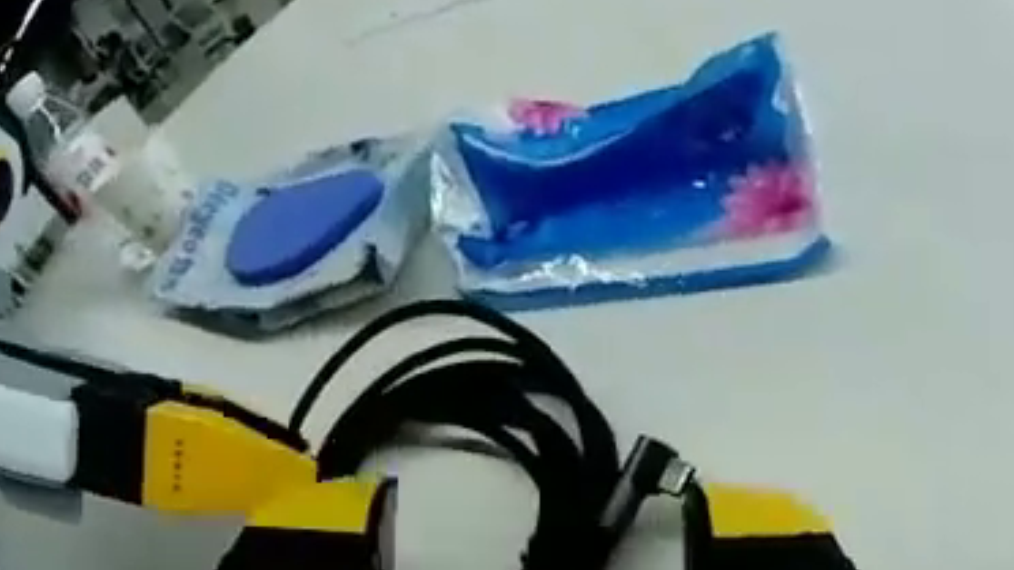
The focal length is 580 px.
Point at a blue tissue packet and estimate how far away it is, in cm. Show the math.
Position in the image: (680, 186)
Edges: (446, 244), (807, 148)
Size in the image = √((807 - 446)² + (244 - 148)²) = 374 px
Actual size ≈ 13.0 cm
Distance = focal length × actual size / size in the image = 580 × 13.0 / 374 = 20.2 cm
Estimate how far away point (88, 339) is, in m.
0.340
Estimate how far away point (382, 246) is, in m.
0.239
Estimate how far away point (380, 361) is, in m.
0.203
